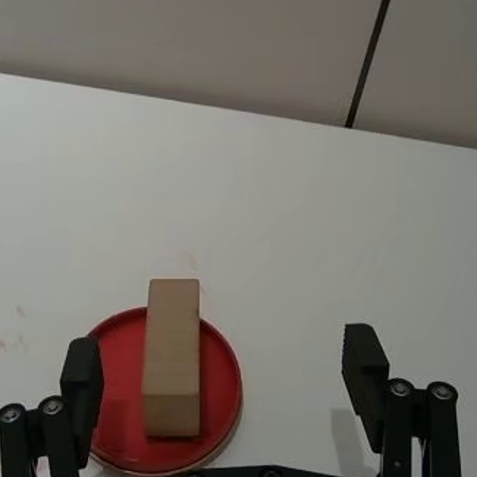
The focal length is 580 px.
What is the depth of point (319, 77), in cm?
32.4
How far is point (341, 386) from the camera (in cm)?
22.4
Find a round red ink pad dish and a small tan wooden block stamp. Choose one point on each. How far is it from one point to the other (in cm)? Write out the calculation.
Round red ink pad dish: pixel (220, 398), depth ≈ 20.4 cm
Small tan wooden block stamp: pixel (172, 352), depth ≈ 18.7 cm
Gap across the image ≈ 2.6 cm
Depth gap = 20.4 − 18.7 = 1.7 cm
Straight-line distance = √(gap across the image² + depth gap²) = √(2.6² + 1.7²) = 3.1 cm
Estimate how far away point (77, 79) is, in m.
0.357
